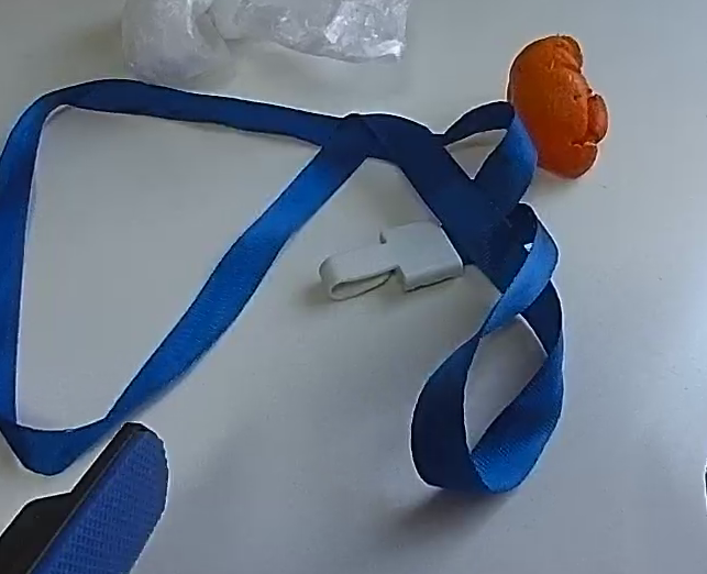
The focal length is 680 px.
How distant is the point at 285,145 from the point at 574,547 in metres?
0.155

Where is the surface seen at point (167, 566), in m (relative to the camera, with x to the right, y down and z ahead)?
(-0.044, 0.064, 0.142)

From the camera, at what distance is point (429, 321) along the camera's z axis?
0.180 meters

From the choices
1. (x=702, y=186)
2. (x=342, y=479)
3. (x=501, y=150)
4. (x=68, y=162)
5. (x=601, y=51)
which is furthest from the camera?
(x=601, y=51)

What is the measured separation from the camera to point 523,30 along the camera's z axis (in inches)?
10.42

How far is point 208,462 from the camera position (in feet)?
0.518

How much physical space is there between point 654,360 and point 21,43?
302mm

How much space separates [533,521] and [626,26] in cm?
22.4

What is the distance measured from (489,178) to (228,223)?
8.0 centimetres

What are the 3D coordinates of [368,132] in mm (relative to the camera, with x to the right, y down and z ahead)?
(5, -50, 215)

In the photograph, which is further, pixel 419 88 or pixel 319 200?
pixel 419 88

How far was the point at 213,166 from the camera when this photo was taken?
221 mm

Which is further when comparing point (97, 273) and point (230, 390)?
point (97, 273)

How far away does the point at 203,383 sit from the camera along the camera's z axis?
17.1 cm

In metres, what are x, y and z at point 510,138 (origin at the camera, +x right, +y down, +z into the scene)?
(0.043, -0.041, 0.179)

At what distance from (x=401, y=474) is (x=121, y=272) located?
10.2 centimetres

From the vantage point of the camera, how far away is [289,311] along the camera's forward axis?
184 millimetres

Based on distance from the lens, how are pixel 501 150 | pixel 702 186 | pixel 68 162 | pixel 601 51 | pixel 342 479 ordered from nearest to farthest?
pixel 342 479, pixel 501 150, pixel 702 186, pixel 68 162, pixel 601 51

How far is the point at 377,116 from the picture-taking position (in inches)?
8.49

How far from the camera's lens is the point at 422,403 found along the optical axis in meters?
0.142

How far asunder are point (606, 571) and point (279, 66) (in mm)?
210

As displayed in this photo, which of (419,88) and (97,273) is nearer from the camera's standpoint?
(97,273)

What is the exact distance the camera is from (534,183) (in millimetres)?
209
